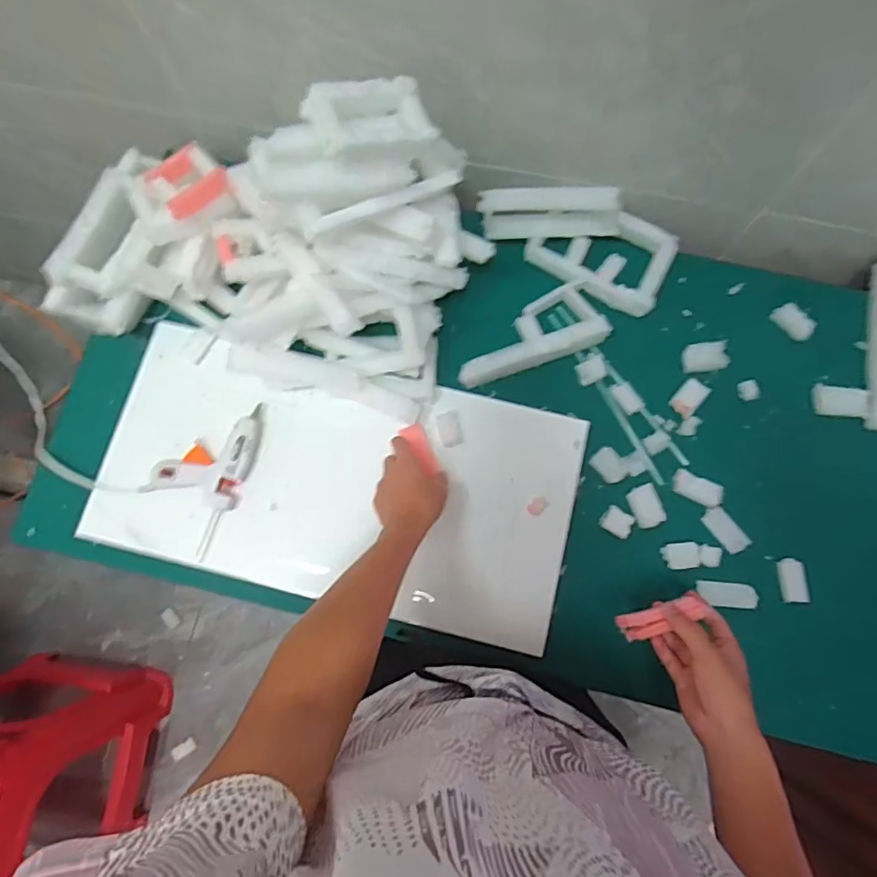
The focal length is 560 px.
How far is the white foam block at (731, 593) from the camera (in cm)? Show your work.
Opposite edges: (696, 590), (758, 596)
True span ≈ 7.7 cm
Apparent span = √((758 − 696)² + (596 − 590)²) = 62 px
Depth = focal length × true span ÷ apparent span = 560 × 7.7 ÷ 62 = 69.5 cm
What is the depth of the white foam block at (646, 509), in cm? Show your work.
Opposite edges: (637, 486), (655, 527)
True span ≈ 5.6 cm
Apparent span = √((655 − 637)² + (527 − 486)²) = 45 px
Depth = focal length × true span ÷ apparent span = 560 × 5.6 ÷ 45 = 69.7 cm
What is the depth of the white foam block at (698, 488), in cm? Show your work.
Opposite edges: (672, 477), (722, 501)
True span ≈ 7.0 cm
Apparent span = √((722 − 672)² + (501 − 477)²) = 55 px
Depth = focal length × true span ÷ apparent span = 560 × 7.0 ÷ 55 = 71.3 cm
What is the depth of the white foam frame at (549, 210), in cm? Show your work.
Opposite edges: (477, 209), (621, 204)
True span ≈ 19.1 cm
Apparent span = √((621 − 477)² + (209 − 204)²) = 144 px
Depth = focal length × true span ÷ apparent span = 560 × 19.1 ÷ 144 = 74.3 cm
